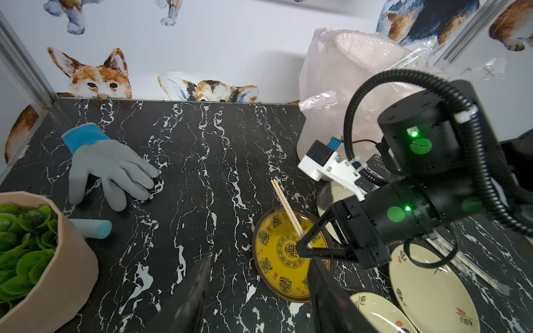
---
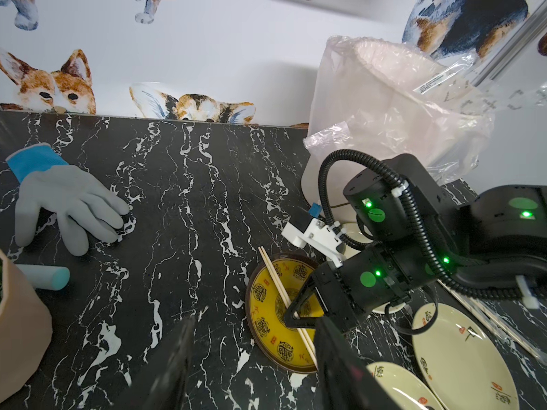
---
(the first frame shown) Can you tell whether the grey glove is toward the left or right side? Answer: Left
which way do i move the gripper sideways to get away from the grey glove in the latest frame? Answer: Right
